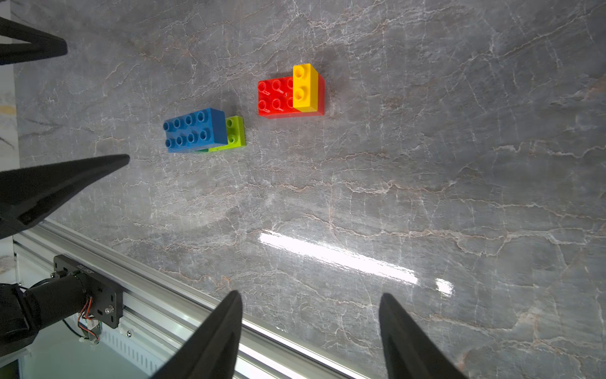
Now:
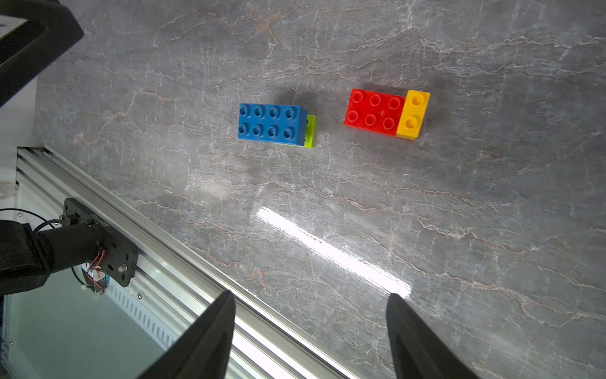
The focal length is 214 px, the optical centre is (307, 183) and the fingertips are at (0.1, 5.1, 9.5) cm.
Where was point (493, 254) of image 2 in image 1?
[418, 199]
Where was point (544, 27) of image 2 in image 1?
out of view
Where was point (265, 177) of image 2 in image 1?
[213, 186]
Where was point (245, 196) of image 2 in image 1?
[200, 209]
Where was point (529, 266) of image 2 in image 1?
[453, 201]
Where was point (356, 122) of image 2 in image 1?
[266, 110]
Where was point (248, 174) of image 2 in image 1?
[198, 187]
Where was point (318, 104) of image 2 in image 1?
[241, 105]
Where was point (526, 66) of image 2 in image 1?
[398, 17]
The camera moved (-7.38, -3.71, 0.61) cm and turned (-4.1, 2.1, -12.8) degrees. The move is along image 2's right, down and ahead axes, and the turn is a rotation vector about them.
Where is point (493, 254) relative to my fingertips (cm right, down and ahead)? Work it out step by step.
Same point in image 1: (418, 199)
Lens distortion: small
Without the rotation = (418, 199) rotated by (4.1, -2.1, 12.8) degrees = (403, 206)
Parallax in x = 403 - 493 = -90 px
Pixels from centre = 403 - 307 = 96 px
Depth = (focal length * move right - pixels from centre * move ahead) / parallax = (214 * (-7.38) - 96 * 0.61) / (-90) = (-1579.32 - 58.56) / (-90) = -1637.88 / (-90) = 18.2 cm
Right of the camera ≈ 15.9 cm
Down from the camera ≈ 5.7 cm
From the fingertips = (right, down, depth) - fingertips = (15.9, 5.7, 18.2) - (0.1, 5.1, 9.5) = (15.8, 0.6, 8.7) cm
Would the fingertips close on that exact spot? no
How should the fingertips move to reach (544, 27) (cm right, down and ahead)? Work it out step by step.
Same point in image 1: out of view, so can't triangulate
Estimated depth ≈ 16.2 cm
Right of the camera ≈ 18.1 cm
Down from the camera ≈ -11.1 cm
From the fingertips = (right, down, depth) - fingertips = (18.1, -11.1, 16.2) - (0.1, 5.1, 9.5) = (18.0, -16.2, 6.7) cm
Would the fingertips close on that exact spot? no
